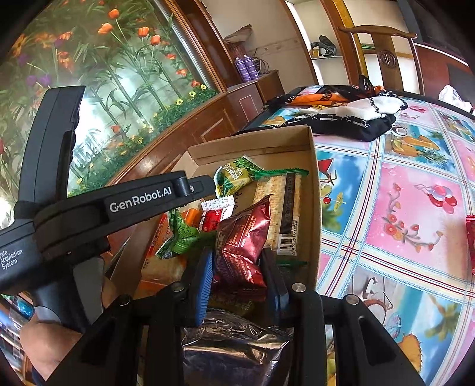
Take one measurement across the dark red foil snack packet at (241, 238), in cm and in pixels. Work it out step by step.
True size ≈ 3.2 cm
Opposite edges: (216, 236), (265, 241)
Size in the image = √((265 − 216)² + (241 − 236)²) = 49 px
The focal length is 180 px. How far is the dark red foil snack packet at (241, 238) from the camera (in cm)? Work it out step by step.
Depth = focal length × true size / size in the image = 180 × 3.2 / 49 = 11.8 cm
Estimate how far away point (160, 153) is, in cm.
90.7
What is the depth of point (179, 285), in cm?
7.6
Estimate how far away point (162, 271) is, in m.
0.164
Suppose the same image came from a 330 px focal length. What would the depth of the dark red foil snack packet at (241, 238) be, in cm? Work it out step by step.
Depth = focal length × true size / size in the image = 330 × 3.2 / 49 = 21.6 cm
